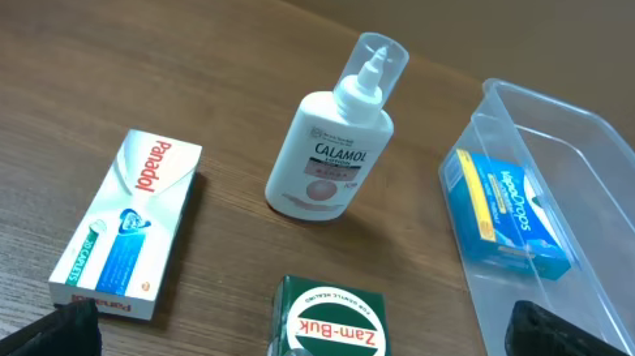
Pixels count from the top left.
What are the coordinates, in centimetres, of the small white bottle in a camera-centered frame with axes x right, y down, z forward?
2.1, -2.5, 25.1
